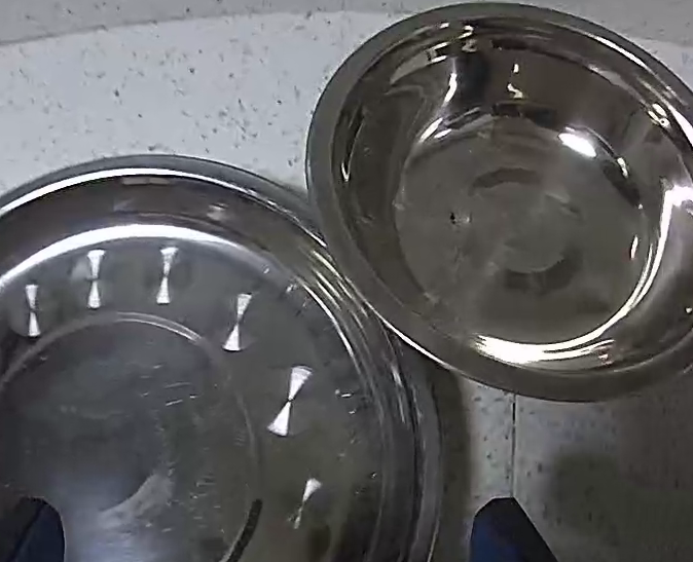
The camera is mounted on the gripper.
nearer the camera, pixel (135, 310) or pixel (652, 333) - Pixel (652, 333)
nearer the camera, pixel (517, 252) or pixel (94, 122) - Pixel (517, 252)
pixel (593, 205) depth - 7.0 inches
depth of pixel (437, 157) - 7.1 inches
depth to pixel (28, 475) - 6.5 inches
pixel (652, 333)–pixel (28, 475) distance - 7.1 inches
